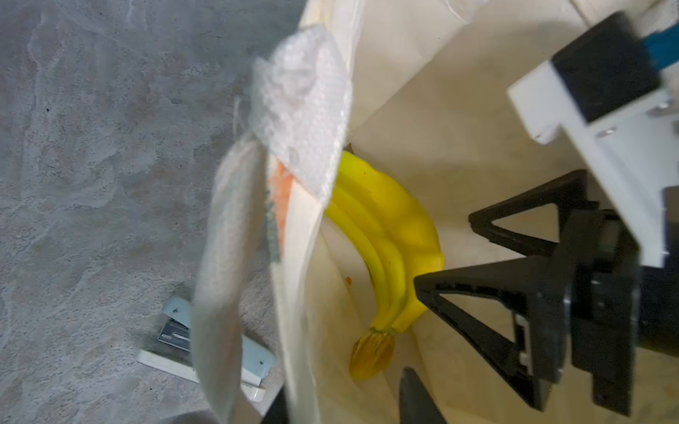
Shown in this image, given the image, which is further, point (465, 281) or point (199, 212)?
point (199, 212)

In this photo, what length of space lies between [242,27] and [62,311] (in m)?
0.351

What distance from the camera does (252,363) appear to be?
271 millimetres

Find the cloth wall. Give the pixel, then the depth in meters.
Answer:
(299, 303), 0.071 meters

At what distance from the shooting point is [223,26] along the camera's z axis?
406 millimetres

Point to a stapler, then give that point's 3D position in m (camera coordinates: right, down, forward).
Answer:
(258, 360), at (-0.068, 0.117, 0.273)

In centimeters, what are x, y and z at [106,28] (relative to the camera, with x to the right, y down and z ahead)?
(-26.5, -19.7, 36.4)

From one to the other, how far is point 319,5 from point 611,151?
11.4 cm

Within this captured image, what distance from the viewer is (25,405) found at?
9.81 inches

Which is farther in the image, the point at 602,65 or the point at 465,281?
the point at 465,281

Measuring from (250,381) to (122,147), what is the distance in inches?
9.81

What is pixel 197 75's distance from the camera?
37.4 centimetres

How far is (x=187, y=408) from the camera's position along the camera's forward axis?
0.272m

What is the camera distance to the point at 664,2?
13.4 cm

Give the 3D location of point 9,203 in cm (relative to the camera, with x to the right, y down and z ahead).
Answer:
(-29.0, -0.8, 28.7)

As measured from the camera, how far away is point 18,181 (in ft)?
0.964

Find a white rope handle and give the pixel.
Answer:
(227, 255)

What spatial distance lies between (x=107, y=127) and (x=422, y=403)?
14.98 inches

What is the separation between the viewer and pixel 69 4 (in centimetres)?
36.2

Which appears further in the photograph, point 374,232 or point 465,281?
point 374,232
